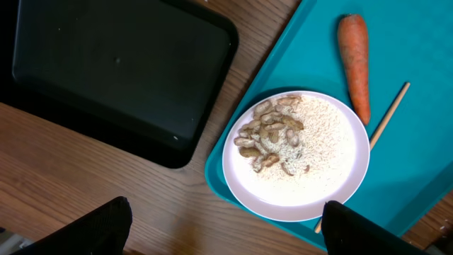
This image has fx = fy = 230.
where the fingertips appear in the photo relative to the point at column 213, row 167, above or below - Below.
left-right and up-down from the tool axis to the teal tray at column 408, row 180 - Right: 25.3 cm / down: 13.4 cm.
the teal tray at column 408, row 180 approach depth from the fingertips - 18.3 cm.
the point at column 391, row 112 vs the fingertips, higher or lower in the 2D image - Higher.
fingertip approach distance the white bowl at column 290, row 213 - 17.0 cm.
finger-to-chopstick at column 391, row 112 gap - 28.5 cm.
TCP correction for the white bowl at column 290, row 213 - Right: 9.1 cm / down: 18.2 cm.
